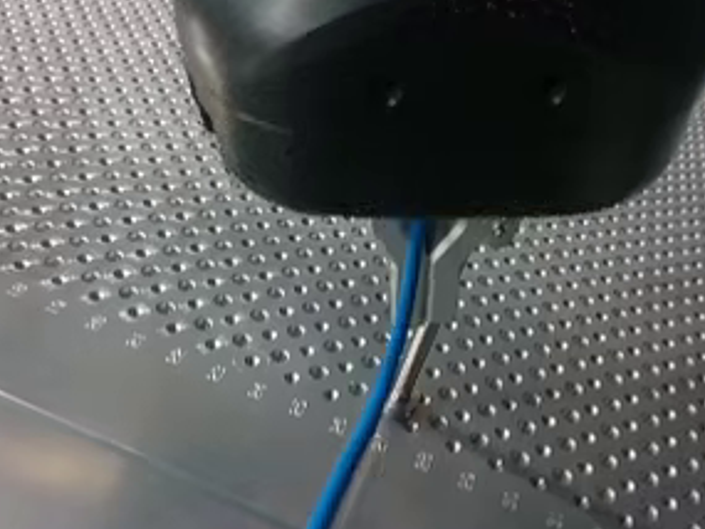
[request] What is the direct line distance between the surface at (315, 505) and the surface at (397, 386)?
A) 6.7 centimeters
B) 11.4 centimeters
C) 3.9 centimeters
[reply] A
[request] farther from camera: the surface at (315, 505) than the surface at (280, 344)?
A) No
B) Yes
[reply] A
[request] Please report the distance between the lens and the surface at (421, 421).
A) 19.3 centimeters
B) 34.1 centimeters
[reply] B
[request] From the camera, how far is the surface at (703, 132)?
A) 182.4 centimeters
B) 70.2 centimeters
C) 113.2 centimeters
[reply] B
